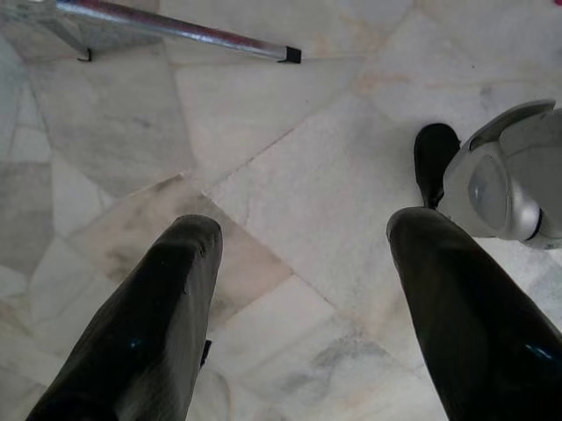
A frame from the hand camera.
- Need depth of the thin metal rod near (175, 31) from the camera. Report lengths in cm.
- 43.1 cm
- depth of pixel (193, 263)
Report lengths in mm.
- 72 mm
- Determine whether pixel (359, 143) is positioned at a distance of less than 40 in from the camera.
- yep
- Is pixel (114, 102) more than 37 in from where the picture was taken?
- nope
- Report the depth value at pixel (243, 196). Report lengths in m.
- 0.668 m
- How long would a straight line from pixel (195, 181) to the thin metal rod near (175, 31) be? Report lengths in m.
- 0.298 m
